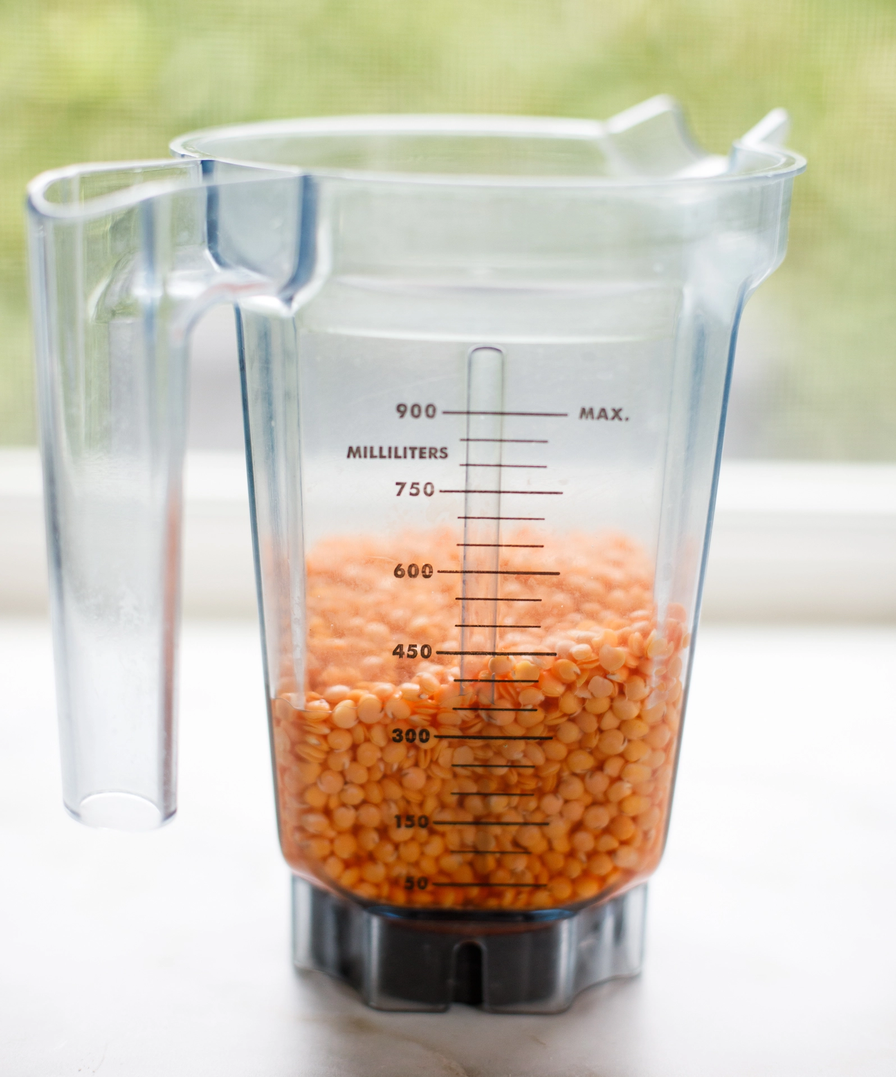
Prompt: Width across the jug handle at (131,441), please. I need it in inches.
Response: It's about 1.3 in across.

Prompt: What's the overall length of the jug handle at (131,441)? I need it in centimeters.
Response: It's about 15.4 cm long.

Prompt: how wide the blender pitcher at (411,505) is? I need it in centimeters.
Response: 16.5 cm, roughly.

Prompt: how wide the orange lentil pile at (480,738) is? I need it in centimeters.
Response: Maybe 10.2 cm.

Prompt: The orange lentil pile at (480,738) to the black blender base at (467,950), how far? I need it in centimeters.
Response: roughly 6.4 cm

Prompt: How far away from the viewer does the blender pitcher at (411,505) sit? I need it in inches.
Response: It's 16.6 in away.

